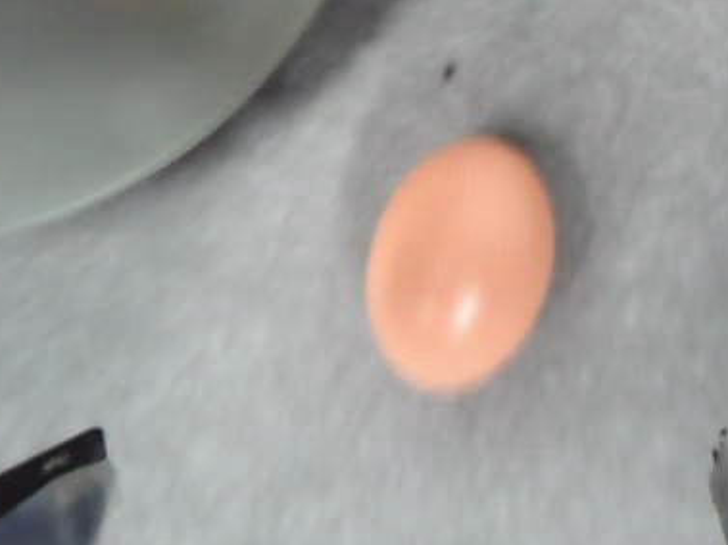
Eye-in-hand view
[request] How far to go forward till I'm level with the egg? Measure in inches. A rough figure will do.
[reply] 3 inches
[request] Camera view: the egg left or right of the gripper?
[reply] right
